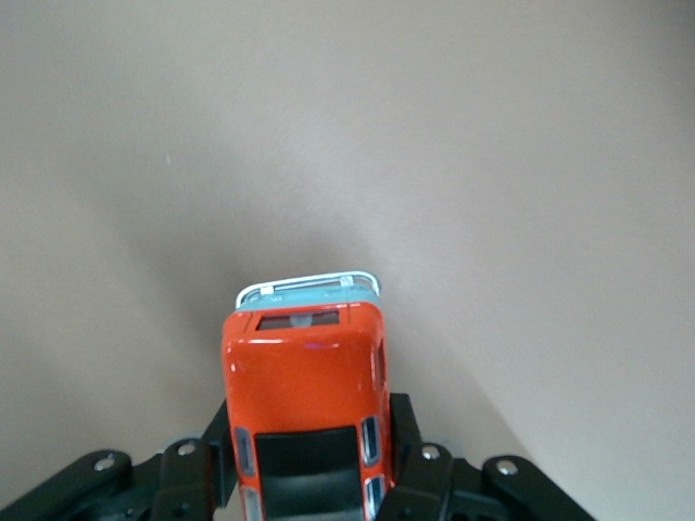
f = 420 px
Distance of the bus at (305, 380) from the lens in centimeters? 11.5 cm
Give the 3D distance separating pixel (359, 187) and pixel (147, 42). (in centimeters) 14.5 cm
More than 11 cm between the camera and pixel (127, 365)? yes
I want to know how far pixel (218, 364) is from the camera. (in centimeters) 24.6 cm
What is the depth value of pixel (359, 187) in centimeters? 24.5 cm
